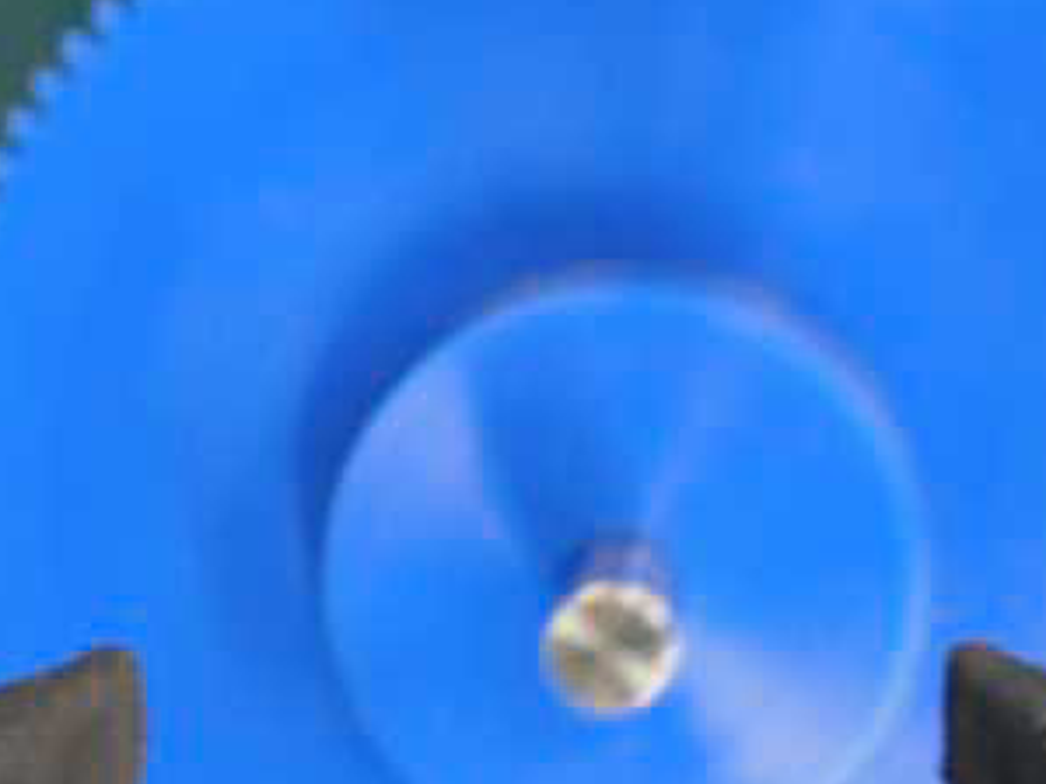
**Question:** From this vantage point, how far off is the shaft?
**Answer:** 19.9 centimetres

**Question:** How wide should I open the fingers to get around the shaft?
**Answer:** 1.2 centimetres

